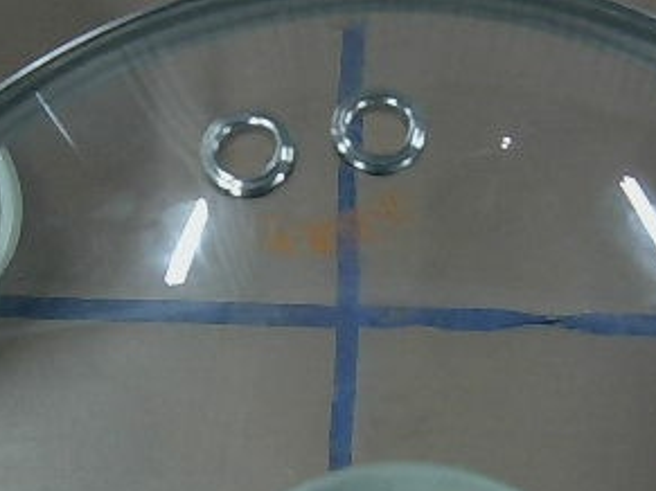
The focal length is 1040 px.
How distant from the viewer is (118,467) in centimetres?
45.8

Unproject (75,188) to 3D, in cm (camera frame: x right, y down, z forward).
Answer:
(-10.2, -2.3, 42.3)

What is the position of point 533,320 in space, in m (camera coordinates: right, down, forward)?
(0.091, 0.034, 0.463)

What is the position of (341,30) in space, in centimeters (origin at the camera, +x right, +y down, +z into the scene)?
(0.3, -4.1, 20.5)

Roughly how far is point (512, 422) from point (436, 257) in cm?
8.4

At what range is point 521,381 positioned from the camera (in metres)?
0.462

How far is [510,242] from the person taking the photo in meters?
0.442

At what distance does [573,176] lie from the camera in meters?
0.398

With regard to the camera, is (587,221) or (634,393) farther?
(634,393)

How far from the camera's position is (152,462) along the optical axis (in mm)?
458

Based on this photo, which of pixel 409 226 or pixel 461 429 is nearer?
pixel 409 226

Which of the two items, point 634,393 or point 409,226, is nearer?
point 409,226

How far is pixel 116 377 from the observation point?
1.506 ft

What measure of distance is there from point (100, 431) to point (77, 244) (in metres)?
0.084

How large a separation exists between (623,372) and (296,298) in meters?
0.150

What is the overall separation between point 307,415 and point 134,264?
3.98 inches

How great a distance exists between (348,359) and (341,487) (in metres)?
0.309

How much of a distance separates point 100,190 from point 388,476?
29.7cm

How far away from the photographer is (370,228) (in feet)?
1.425

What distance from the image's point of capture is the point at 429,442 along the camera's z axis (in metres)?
0.462

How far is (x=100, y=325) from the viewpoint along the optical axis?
45.8 centimetres
